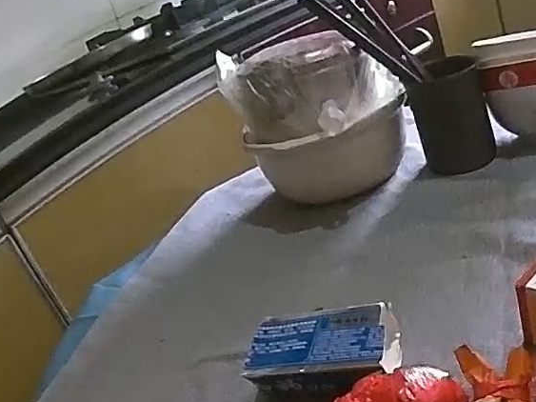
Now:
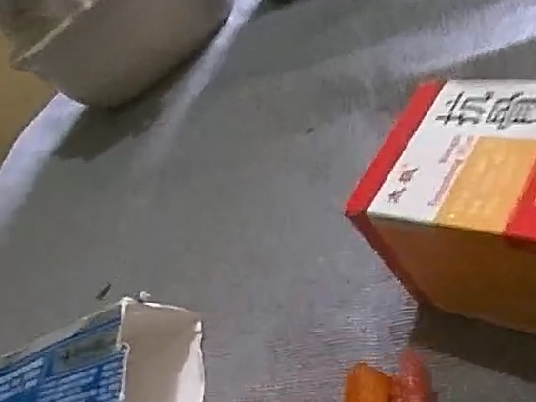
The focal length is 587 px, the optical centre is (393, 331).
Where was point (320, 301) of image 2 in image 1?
[471, 334]
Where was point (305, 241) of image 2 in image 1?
[463, 308]
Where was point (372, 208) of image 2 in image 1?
[528, 285]
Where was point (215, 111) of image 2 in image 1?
[396, 231]
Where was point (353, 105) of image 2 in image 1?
[491, 250]
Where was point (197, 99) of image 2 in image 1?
[380, 220]
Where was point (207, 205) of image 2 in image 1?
[396, 280]
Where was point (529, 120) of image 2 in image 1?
out of view
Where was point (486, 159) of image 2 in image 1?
out of view
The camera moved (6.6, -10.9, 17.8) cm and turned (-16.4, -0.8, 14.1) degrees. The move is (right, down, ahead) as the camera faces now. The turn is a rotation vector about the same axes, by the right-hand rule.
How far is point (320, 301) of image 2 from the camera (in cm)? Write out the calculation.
In image 1: (471, 334)
Lens distortion: small
Corrected for the turn = (471, 334) rotated by (16.4, 0.8, -14.1) degrees = (460, 142)
Parallax in y = 142 − 301 = -159 px
Pixels from centre = 142 − 331 = -189 px
Depth = (focal length × move down − pixels from centre × move ahead) / parallax = (587 × (-10.9) − (-189) × 17.8) / (-159) = (-6398.3 − (-3364.2)) / (-159) = -3034.1 / (-159) = 19.1 cm
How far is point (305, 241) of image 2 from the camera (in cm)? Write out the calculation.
In image 1: (463, 308)
Lens distortion: small
Corrected for the turn = (463, 308) rotated by (16.4, 0.8, -14.1) degrees = (446, 116)
Parallax in x = 446 − 305 = 141 px
Pixels from centre = 446 − 393 = 53 px
Depth = (focal length × move right − pixels from centre × move ahead) / parallax = (587 × 6.6 − 53 × 17.8) / 141 = (3874.2 − 943.4) / 141 = 2930.8 / 141 = 20.8 cm
